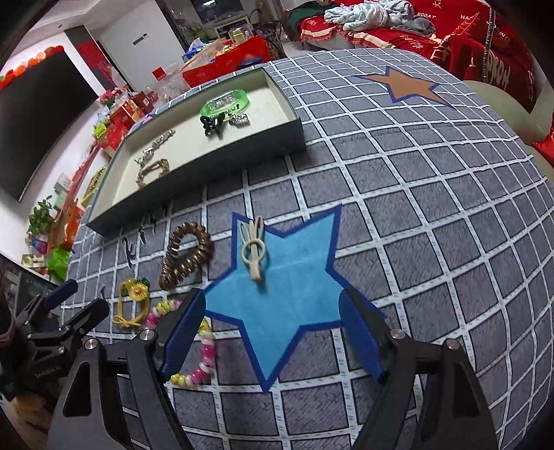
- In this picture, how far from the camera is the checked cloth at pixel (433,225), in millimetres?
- The distance between the lens and the checked cloth at pixel (433,225) is 125 millimetres.
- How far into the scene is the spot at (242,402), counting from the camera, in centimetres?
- Measured from the camera, the spot at (242,402) is 10.9 centimetres away.
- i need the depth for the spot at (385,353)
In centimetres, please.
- The spot at (385,353) is at a depth of 6.3 centimetres.
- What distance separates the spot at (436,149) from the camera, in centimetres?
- Along the camera's viewing axis, the spot at (436,149) is 15.1 centimetres out.
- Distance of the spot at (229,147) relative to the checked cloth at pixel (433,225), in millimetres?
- The Euclidean distance from the checked cloth at pixel (433,225) to the spot at (229,147) measures 179 millimetres.
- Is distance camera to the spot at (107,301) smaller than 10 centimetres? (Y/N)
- N
